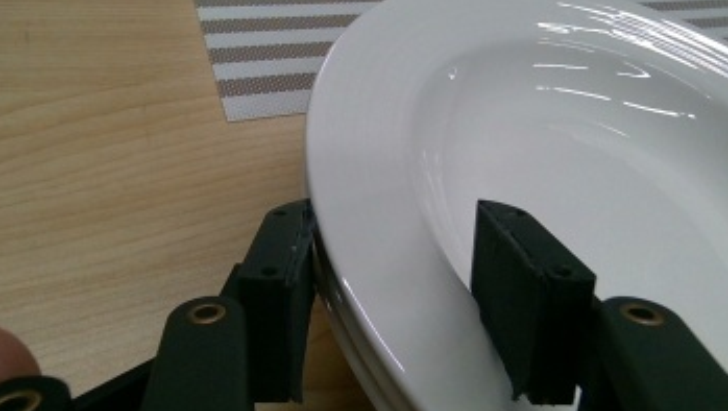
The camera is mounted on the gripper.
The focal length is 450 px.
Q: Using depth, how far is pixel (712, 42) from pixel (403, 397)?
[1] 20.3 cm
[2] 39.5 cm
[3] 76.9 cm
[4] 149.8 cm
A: 1
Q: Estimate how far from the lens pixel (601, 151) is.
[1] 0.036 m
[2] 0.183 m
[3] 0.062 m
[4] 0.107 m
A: 2
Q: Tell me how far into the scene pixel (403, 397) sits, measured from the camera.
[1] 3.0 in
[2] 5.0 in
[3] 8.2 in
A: 1
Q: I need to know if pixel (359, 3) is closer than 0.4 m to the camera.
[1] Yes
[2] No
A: 1
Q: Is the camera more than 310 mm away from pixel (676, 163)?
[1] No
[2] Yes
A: 1
